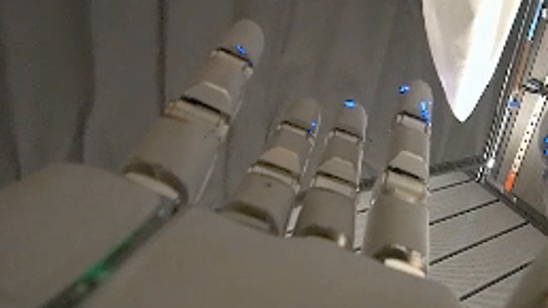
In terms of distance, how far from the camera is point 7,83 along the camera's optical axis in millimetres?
633

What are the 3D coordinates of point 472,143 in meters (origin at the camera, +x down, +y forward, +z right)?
(-0.044, 2.170, 0.969)

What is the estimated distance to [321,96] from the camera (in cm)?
82.4

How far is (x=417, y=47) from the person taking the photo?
0.863 m

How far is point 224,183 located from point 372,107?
11.62 inches

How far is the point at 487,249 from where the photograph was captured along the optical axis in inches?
86.42

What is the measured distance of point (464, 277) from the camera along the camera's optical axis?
6.701ft

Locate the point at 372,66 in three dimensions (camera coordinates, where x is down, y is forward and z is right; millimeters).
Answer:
(-146, 840, 181)

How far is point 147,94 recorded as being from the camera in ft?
2.301

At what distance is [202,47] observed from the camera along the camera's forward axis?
2.304 feet

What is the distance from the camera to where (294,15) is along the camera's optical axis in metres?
0.734

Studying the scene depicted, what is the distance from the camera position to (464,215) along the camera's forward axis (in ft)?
7.875

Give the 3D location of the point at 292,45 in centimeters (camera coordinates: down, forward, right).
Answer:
(-15.8, 75.6, 3.4)
